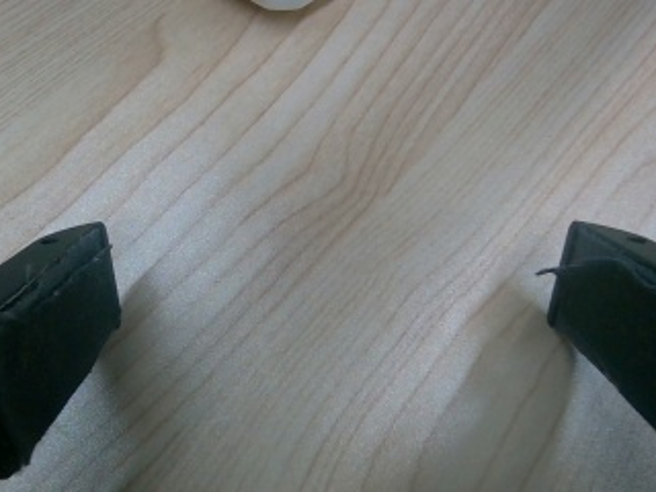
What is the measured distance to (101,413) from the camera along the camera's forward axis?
90mm

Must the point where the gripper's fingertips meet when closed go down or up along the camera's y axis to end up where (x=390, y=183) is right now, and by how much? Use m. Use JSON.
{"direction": "up", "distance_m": 0.018}

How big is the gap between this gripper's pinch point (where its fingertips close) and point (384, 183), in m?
0.021

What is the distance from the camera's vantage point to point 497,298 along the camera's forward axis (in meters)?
0.105

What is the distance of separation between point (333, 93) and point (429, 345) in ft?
0.234

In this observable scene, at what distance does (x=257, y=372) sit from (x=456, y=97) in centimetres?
9.0

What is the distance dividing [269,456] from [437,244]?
2.39 inches

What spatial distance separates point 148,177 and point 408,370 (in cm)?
7.8

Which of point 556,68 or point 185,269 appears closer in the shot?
point 185,269

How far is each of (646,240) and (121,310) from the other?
10.4cm

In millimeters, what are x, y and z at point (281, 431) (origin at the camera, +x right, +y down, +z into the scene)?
(-10, 38, 92)

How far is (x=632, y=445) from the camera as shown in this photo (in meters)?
0.096

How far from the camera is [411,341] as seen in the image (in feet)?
0.329

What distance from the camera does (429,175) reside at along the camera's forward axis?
0.379 feet

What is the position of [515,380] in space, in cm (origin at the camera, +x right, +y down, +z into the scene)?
(4.1, 2.9, 9.9)

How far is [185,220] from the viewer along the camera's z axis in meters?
0.107

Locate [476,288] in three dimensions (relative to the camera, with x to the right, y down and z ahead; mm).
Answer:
(34, 10, 106)

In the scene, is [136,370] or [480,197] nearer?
[136,370]

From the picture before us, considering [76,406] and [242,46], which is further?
[242,46]

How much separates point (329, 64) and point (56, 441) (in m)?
0.114

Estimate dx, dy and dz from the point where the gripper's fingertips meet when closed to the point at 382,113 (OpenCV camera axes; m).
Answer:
(0.011, -0.038, 0.009)

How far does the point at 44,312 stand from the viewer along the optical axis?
6.1 cm

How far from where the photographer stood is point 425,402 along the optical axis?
0.096m

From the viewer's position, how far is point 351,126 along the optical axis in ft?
0.392

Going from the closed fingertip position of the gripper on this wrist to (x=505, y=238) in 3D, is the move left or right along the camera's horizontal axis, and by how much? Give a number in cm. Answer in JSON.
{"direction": "right", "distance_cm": 4.0}
